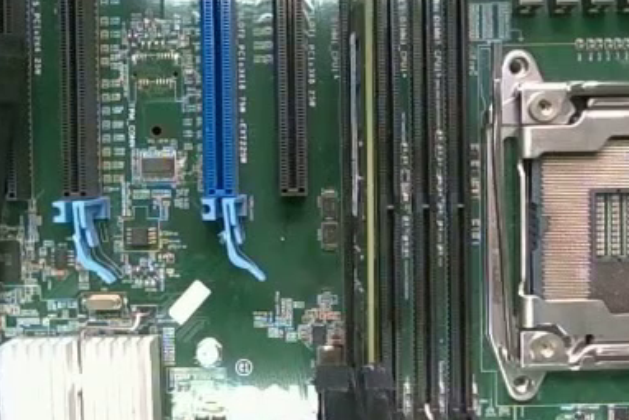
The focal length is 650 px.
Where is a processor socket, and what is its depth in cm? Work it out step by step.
Pixel: (615, 221)
Edge pixels: (616, 83), (618, 368)
Size in pixels = √((618 − 616)² + (368 − 83)²) = 285 px
Actual size ≈ 8.4 cm
Distance = focal length × actual size / size in pixels = 650 × 8.4 / 285 = 19.2 cm
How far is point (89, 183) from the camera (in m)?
0.186
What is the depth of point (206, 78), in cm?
18.6
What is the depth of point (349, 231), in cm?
19.2
